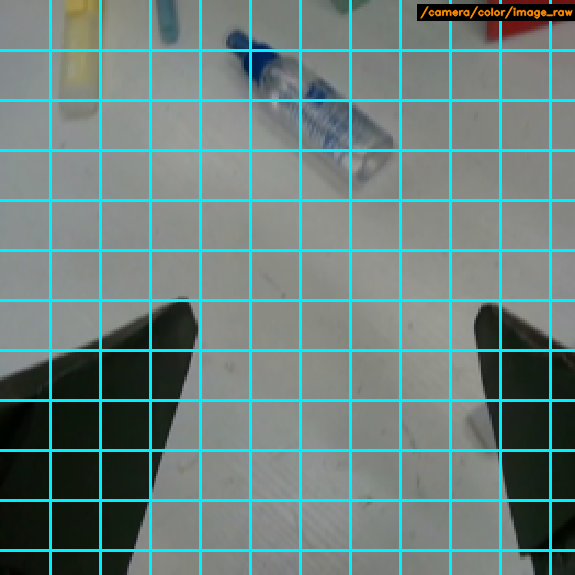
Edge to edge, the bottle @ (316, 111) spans 0.038 m.
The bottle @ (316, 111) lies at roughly 0.308 m from the camera.
